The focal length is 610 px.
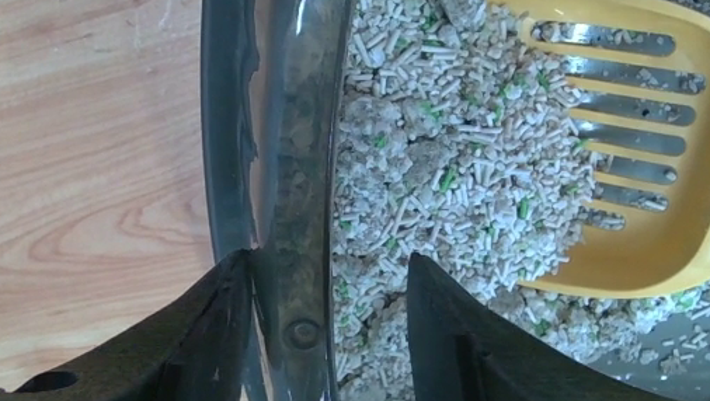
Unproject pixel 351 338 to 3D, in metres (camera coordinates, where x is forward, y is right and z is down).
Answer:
(0.227, -0.002, 0.051)

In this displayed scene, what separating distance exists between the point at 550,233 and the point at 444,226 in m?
0.040

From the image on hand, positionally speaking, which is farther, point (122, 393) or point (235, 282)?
point (235, 282)

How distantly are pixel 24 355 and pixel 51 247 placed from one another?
0.062m

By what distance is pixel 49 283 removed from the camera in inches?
10.17

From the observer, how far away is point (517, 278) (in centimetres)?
22.2

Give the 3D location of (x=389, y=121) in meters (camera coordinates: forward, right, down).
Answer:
(0.210, 0.012, -0.027)

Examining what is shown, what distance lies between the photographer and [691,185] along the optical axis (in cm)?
20.5

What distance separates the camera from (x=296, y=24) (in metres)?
0.108

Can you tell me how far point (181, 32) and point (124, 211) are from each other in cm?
7.8

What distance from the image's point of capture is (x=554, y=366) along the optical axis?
8.4 centimetres

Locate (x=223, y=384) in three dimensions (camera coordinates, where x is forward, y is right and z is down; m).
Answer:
(0.102, -0.022, 0.031)

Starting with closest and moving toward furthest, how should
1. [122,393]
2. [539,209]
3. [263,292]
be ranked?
[122,393] → [263,292] → [539,209]

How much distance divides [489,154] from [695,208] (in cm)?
6.8

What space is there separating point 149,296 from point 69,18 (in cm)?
11.8

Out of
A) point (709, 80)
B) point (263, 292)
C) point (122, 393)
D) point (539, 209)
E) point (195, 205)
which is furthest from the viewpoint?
point (195, 205)

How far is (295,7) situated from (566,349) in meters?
0.183

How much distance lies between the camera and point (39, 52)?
0.717 feet

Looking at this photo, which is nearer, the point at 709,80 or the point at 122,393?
the point at 122,393

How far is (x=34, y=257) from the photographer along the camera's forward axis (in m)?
0.253

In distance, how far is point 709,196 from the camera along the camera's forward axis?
19.4cm

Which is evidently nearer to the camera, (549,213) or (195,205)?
(549,213)

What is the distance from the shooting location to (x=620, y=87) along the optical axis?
214 millimetres
